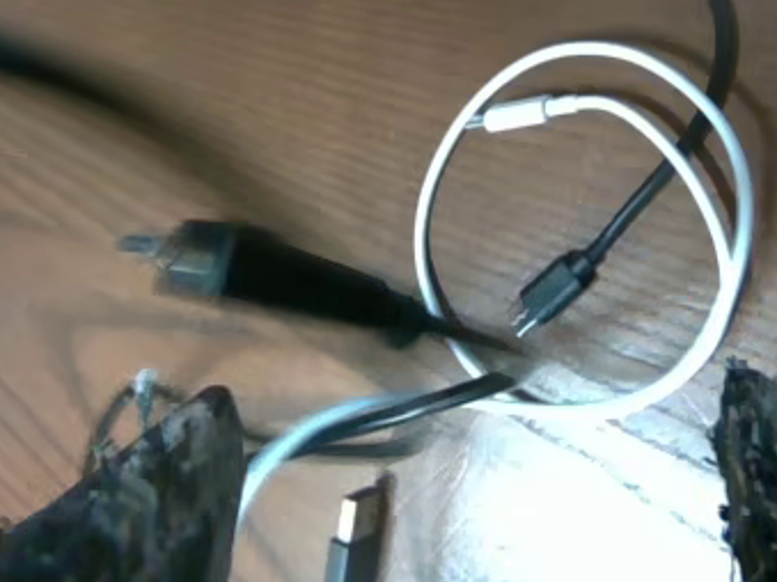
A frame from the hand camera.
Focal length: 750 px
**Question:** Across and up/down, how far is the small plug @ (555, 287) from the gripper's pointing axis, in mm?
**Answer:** right 23 mm, then down 29 mm

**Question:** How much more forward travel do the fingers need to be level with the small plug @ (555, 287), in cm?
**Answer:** 9.0 cm

